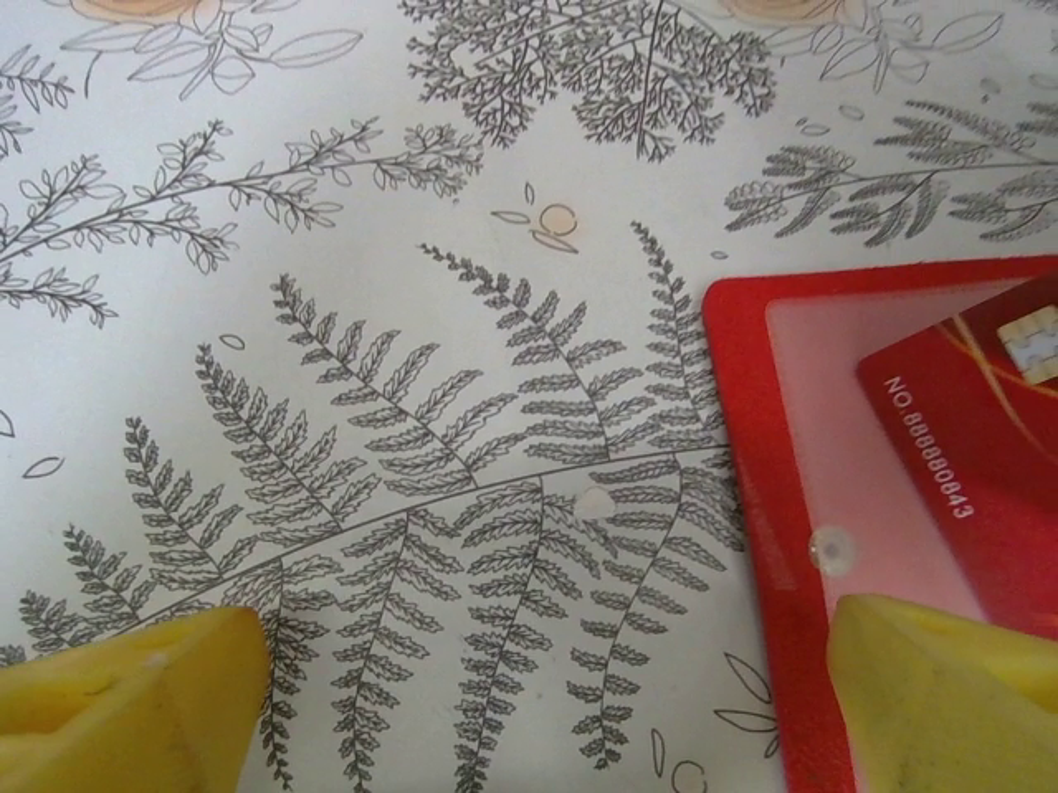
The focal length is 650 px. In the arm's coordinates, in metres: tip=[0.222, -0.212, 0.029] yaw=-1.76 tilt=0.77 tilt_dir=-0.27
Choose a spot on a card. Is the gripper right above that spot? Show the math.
Card: at (832, 499)
Spot straight below the gripper: (539, 628)
Error right in the picture: about 0.052 m
Error up in the picture: about 0.021 m
Picture right, in the arm's axes = (cos(yaw), sin(yaw)) = (cos(-1.76), sin(-1.76)) = (-0.188, -0.982)
Picture up, in the arm's axes = (-sin(yaw), cos(yaw)) = (0.982, -0.188)
Move = error right * picture right + error up * picture up = 0.052 * (-0.188, -0.982) + 0.021 * (0.982, -0.188) = (0.011, -0.055) m
New position = tip + move = (0.222, -0.212) + (0.011, -0.055) = (0.233, -0.267) m
Distance to move = sqrt(0.011^2 + (-0.055)^2) = 0.056 m
Lined up (within 0.02 m)? 0.056 >= 0.02, so no
